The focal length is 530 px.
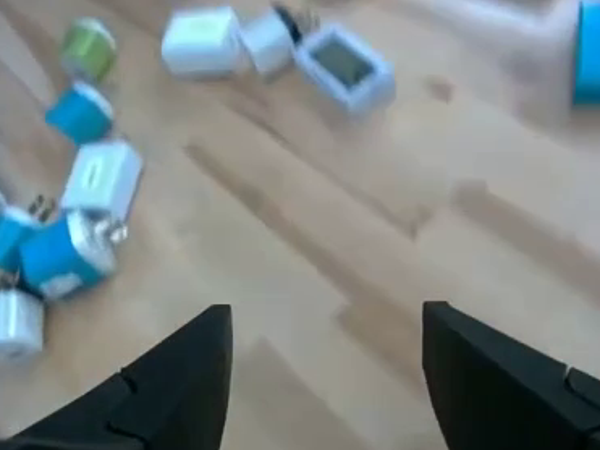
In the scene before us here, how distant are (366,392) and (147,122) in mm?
234

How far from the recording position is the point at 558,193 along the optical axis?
0.855 ft

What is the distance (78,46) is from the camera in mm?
379

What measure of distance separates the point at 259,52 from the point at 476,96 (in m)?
0.132

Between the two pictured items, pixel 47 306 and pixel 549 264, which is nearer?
pixel 549 264

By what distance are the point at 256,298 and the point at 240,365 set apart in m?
0.035

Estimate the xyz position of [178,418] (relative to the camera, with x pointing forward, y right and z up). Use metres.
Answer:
(0.068, -0.016, -0.025)

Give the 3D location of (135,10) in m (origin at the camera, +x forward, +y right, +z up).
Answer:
(0.433, -0.135, 0.175)

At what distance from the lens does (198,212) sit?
1.022ft

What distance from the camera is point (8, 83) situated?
429mm

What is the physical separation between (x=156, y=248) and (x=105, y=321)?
0.050 m

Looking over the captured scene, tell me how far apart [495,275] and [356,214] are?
0.077 meters

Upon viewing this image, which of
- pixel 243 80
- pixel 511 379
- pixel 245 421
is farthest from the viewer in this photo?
pixel 243 80

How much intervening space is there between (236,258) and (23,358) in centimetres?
13.4

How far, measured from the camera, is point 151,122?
0.360 m

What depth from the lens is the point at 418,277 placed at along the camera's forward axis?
0.841ft

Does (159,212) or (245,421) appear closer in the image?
(245,421)

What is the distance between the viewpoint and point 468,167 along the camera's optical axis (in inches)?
11.05

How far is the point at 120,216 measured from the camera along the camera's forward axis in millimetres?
313

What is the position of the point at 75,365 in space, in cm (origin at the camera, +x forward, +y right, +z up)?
(28.1, -12.2, -7.6)

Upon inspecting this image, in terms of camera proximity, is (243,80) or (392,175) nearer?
(392,175)

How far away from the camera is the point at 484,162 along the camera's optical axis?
0.919 feet

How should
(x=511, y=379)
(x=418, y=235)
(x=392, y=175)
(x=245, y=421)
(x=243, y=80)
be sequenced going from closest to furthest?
(x=511, y=379)
(x=245, y=421)
(x=418, y=235)
(x=392, y=175)
(x=243, y=80)
